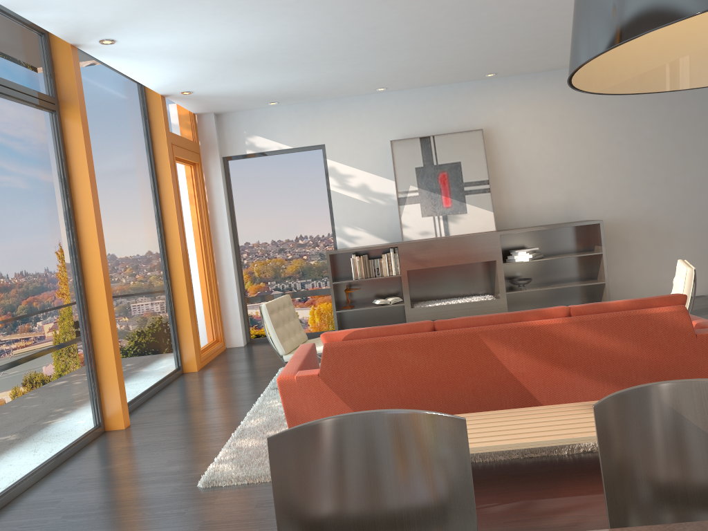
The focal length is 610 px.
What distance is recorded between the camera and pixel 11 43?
14.5 ft

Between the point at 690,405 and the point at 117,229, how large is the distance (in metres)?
5.31

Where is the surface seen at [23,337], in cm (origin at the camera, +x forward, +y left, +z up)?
(416, 224, -52)

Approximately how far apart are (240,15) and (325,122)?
3.52m

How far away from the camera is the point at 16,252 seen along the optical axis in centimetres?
420

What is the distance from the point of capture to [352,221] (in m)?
8.25

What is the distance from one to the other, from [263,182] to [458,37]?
3451 mm

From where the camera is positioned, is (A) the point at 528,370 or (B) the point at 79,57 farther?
(B) the point at 79,57

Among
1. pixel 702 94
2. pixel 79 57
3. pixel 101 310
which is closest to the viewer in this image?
pixel 101 310

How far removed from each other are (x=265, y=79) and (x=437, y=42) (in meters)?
1.91

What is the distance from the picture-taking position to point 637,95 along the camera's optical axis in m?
7.95

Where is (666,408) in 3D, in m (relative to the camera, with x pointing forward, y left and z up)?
(1.52, -0.77, -0.37)

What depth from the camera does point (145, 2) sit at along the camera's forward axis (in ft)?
13.9

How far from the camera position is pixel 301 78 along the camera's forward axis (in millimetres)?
6857

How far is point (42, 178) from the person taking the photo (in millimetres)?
4620

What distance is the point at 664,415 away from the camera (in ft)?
4.97

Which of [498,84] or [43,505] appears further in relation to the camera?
[498,84]

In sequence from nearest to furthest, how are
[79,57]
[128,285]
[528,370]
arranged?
[528,370], [79,57], [128,285]

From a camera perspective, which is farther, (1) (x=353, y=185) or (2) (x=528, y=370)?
(1) (x=353, y=185)

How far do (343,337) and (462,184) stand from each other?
4.82 metres

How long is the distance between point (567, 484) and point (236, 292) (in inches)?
229

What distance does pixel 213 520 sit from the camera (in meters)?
3.21

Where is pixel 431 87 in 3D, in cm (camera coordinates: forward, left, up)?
(809, -102, 228)
